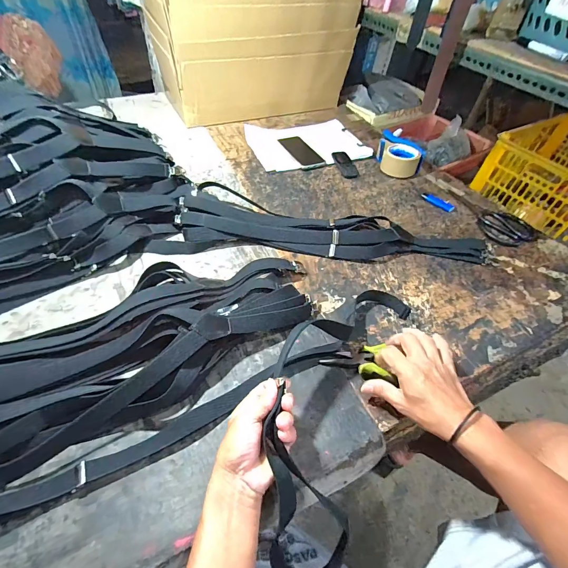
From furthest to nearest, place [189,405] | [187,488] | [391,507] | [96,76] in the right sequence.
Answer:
1. [96,76]
2. [391,507]
3. [189,405]
4. [187,488]

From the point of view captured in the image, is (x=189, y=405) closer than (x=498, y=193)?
Yes

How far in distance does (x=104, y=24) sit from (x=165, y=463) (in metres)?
2.724

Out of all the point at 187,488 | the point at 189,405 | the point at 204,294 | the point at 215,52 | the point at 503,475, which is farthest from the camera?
the point at 215,52

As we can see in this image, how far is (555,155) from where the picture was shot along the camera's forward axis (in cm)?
103.2

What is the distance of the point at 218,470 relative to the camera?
339 mm

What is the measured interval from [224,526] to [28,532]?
0.209 m

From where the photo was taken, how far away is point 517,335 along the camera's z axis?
0.523 metres

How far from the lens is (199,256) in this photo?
2.051 feet

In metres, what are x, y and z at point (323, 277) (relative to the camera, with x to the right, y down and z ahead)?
(0.074, -0.012, 0.603)

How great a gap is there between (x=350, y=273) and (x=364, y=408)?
0.259m

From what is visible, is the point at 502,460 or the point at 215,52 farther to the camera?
the point at 215,52

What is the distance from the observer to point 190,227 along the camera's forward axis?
608mm

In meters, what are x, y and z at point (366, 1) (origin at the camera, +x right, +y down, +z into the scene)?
(0.231, -0.786, 0.889)

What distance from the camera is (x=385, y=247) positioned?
2.108 ft

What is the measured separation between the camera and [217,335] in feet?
1.465

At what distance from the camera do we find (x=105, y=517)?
0.346 meters

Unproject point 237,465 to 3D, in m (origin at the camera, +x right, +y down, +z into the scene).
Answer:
(-0.049, 0.191, 0.337)

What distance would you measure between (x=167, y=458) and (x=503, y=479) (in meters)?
0.367

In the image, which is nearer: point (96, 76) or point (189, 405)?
point (189, 405)

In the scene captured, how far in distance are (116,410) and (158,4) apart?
890 mm

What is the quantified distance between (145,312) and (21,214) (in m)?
0.269

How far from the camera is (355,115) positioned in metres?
1.101
